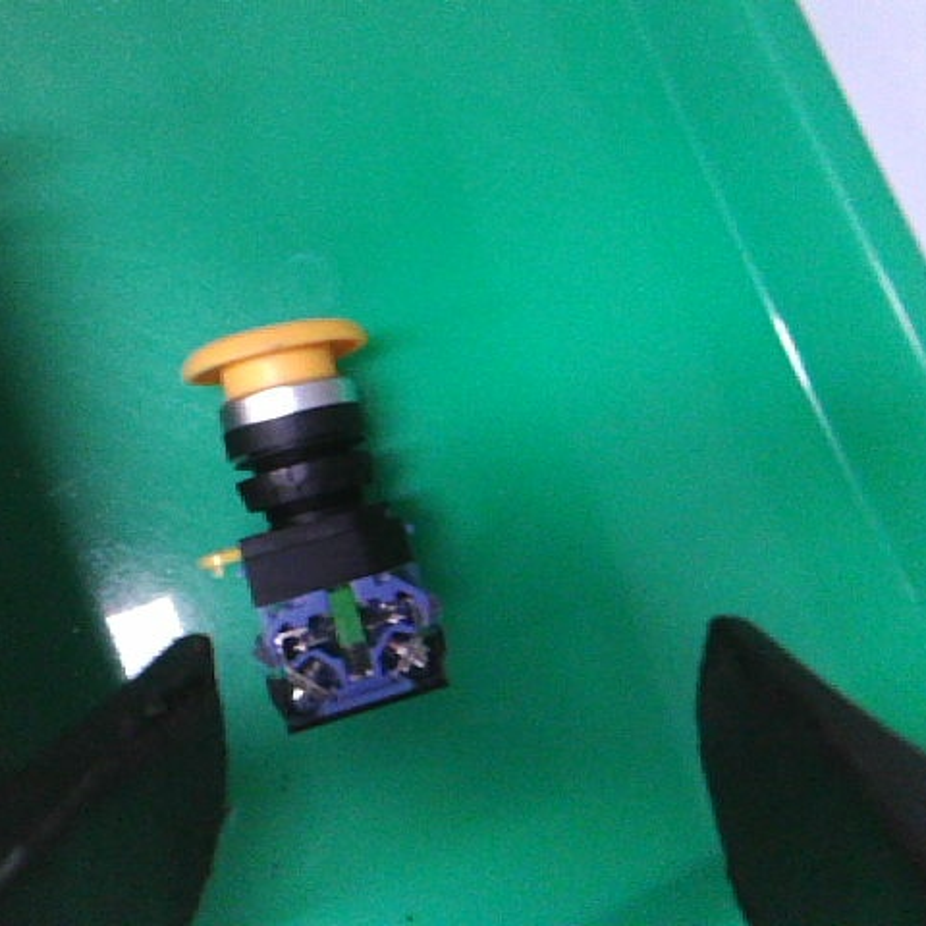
> how far is the green tray @ x=616, y=290 off the gripper line vertically in the hand cam
2.1 centimetres up
> The button @ x=317, y=560: nearer than 6 centimetres to the end effector's fingertips?
no
> Relative to the gripper, how far over to the left or right is the green tray @ x=616, y=290?
3.8 centimetres to the right
> Determine if the end effector, advanced 30 centimetres along its pointing direction, would still be short of the green tray @ x=616, y=290.
no
